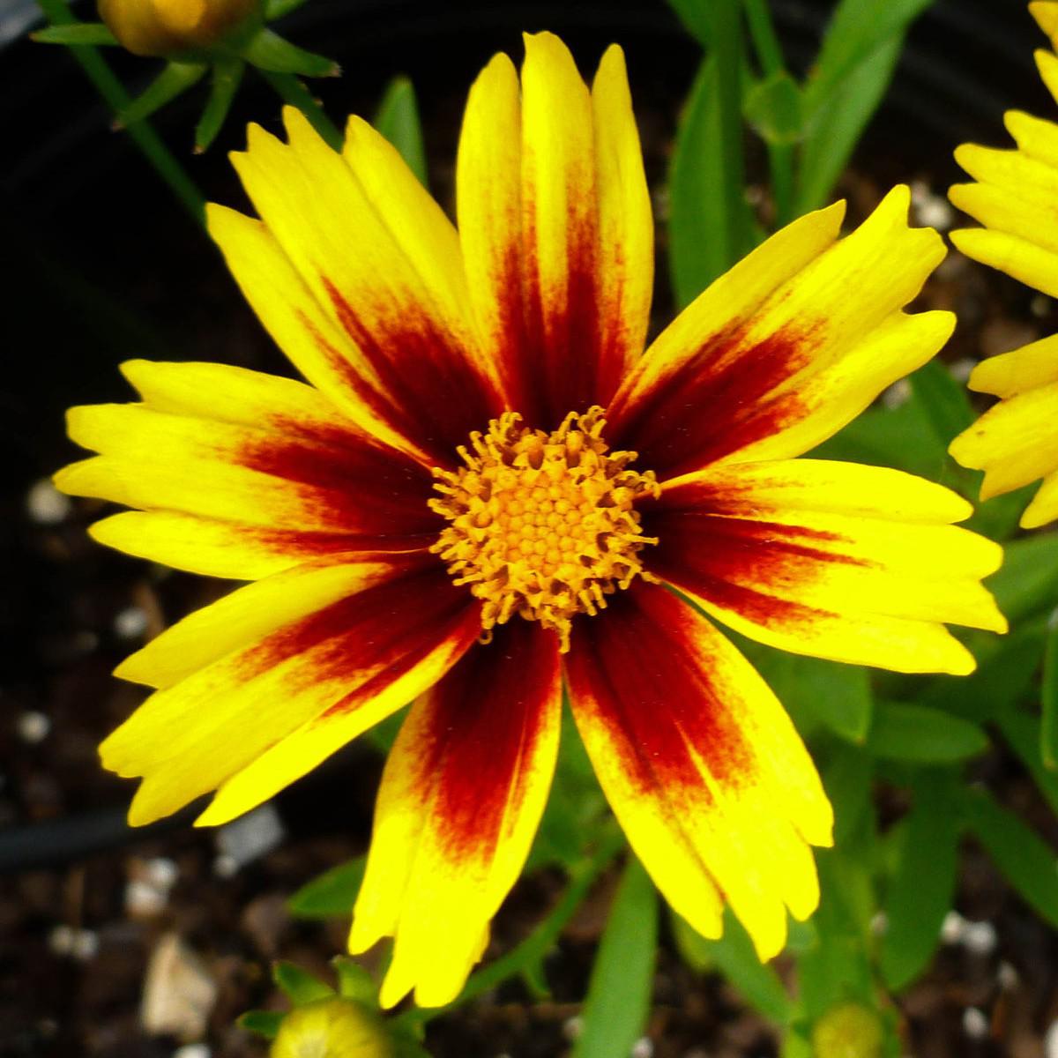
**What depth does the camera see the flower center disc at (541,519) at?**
11.2 cm

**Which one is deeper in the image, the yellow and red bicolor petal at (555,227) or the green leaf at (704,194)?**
The green leaf

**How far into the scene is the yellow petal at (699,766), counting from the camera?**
10.5 cm

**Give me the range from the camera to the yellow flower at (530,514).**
11.2 cm

